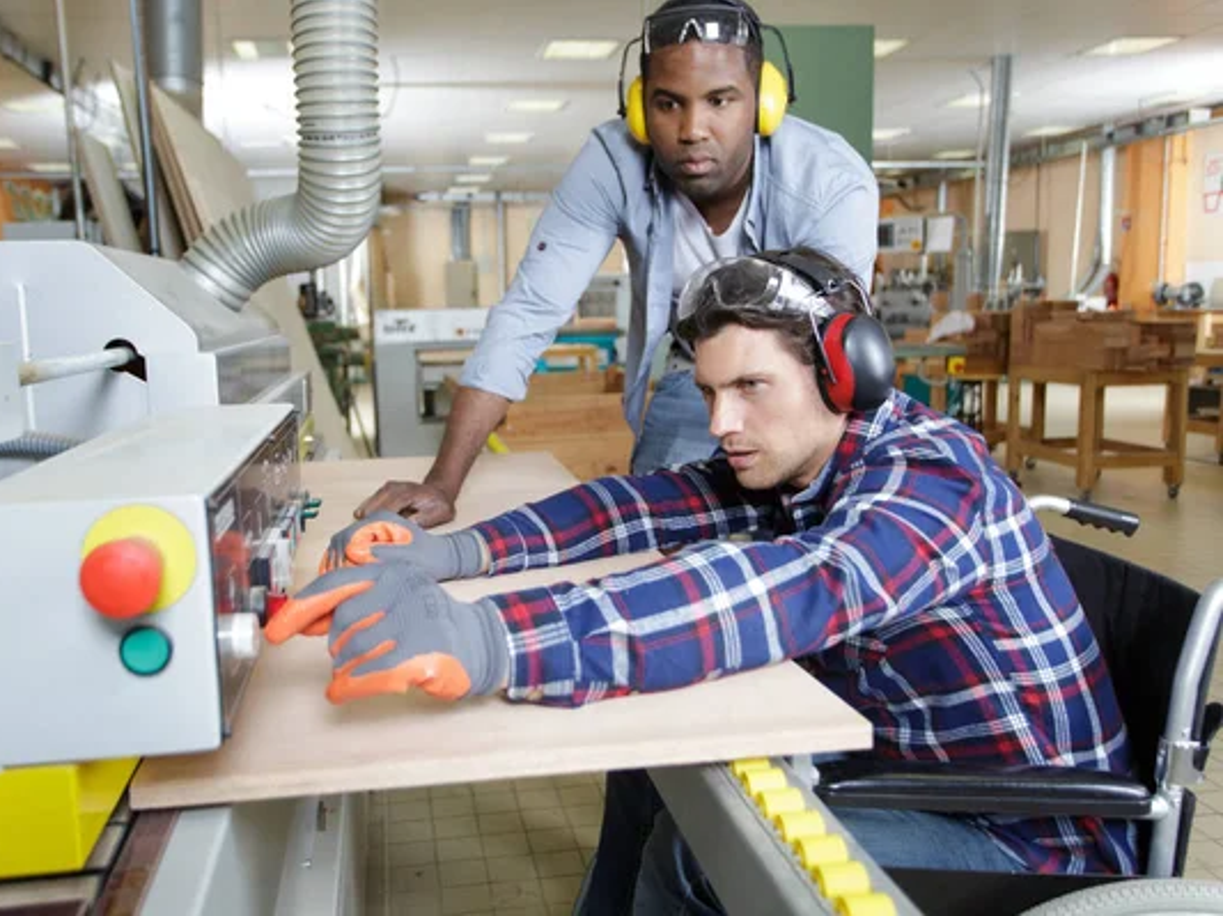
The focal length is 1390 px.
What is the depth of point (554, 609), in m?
1.194
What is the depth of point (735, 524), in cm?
170.4
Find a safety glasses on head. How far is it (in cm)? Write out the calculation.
Location: (811, 301)
Edge pixels: (703, 267), (893, 368)
Size in the image = √((893 - 703)² + (368 - 267)²) = 215 px
Actual size ≈ 22.0 cm
Distance from the camera = focal length × actual size / size in the image = 1390 × 22.0 / 215 = 142.2 cm
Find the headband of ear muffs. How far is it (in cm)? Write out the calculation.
Location: (845, 345)
Edge pixels: (799, 255), (875, 407)
Size in the image = √((875 - 799)² + (407 - 255)²) = 170 px
Actual size ≈ 16.6 cm
Distance from the camera = focal length × actual size / size in the image = 1390 × 16.6 / 170 = 135.7 cm
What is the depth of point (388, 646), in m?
1.088
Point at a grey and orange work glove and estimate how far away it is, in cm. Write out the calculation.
Location: (404, 637)
Edge pixels: (278, 614), (510, 662)
Size in the image = √((510 - 278)² + (662 - 614)²) = 237 px
Actual size ≈ 19.0 cm
Distance from the camera = focal length × actual size / size in the image = 1390 × 19.0 / 237 = 111.4 cm
